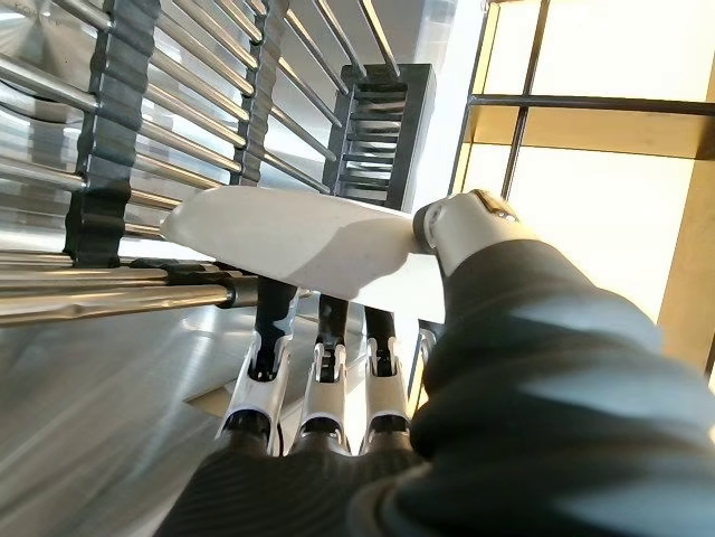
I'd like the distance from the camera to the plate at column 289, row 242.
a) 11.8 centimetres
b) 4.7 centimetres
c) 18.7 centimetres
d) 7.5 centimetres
a) 11.8 centimetres
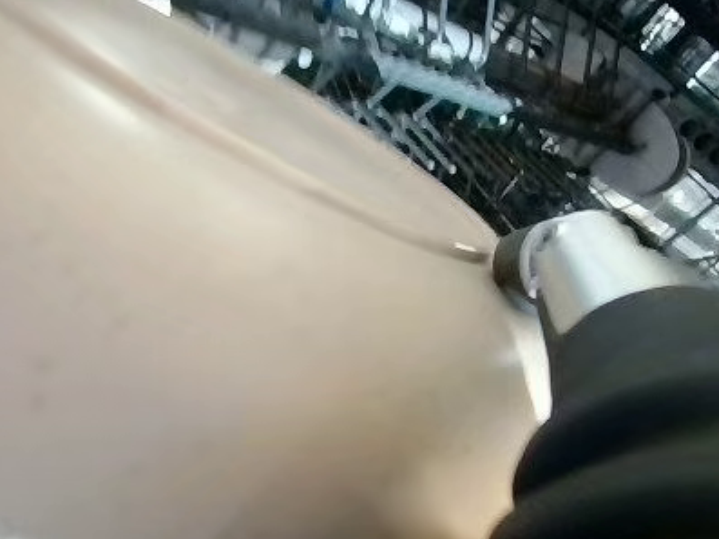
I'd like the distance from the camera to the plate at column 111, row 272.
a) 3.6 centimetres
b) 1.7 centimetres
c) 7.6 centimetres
c) 7.6 centimetres
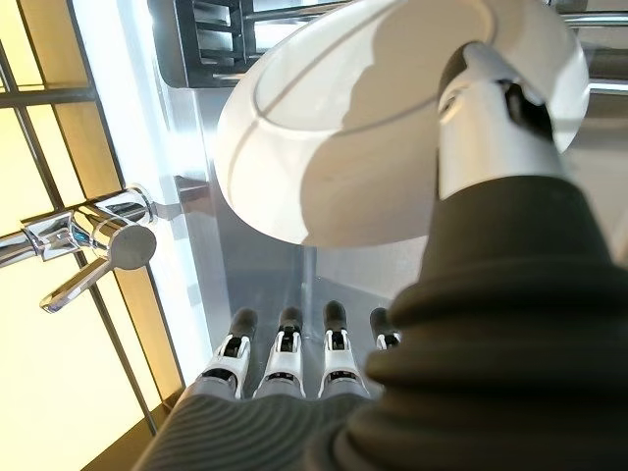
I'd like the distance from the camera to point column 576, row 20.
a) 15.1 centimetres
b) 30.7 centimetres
a) 15.1 centimetres
